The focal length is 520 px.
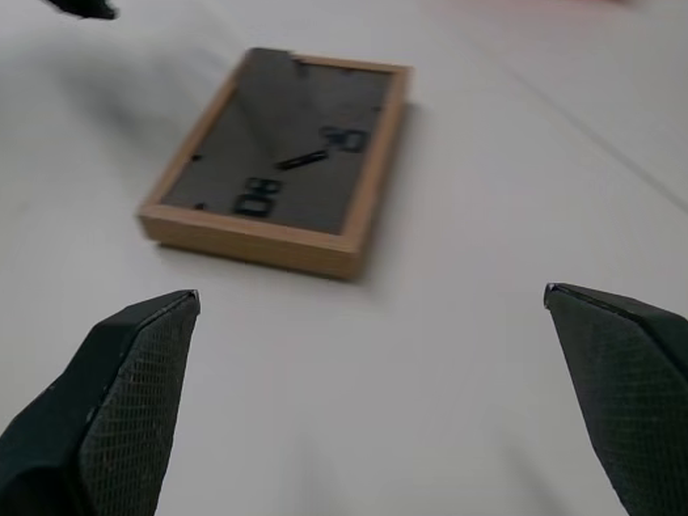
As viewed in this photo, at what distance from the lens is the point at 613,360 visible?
8.2cm

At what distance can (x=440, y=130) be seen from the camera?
11.65 inches

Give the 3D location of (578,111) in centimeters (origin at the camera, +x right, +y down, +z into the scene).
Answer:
(13.8, -8.6, 30.7)

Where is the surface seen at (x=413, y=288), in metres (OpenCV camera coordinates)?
(0.030, 0.013, 0.225)

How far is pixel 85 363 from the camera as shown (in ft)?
0.220

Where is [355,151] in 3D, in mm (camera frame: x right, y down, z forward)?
(6, -52, 255)

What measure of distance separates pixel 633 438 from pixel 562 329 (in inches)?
1.04

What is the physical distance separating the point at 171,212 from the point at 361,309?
3.76 inches

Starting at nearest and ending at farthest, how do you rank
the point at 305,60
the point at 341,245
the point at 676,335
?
the point at 676,335, the point at 341,245, the point at 305,60

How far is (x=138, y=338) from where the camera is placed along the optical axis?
72 mm

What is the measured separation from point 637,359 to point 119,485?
0.240ft

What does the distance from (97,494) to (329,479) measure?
121 millimetres

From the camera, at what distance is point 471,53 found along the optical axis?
35.2 centimetres

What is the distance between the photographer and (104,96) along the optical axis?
0.324m

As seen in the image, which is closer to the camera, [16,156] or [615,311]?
[615,311]

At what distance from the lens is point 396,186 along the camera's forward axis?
26.7 cm

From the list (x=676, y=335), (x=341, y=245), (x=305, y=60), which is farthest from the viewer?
(x=305, y=60)

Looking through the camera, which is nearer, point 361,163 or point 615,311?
point 615,311

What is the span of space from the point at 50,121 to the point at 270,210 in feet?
0.596

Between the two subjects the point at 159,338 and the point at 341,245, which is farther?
the point at 341,245

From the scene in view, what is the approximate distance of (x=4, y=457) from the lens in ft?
0.180

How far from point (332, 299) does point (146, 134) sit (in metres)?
0.164

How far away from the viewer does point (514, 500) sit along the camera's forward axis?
0.507ft
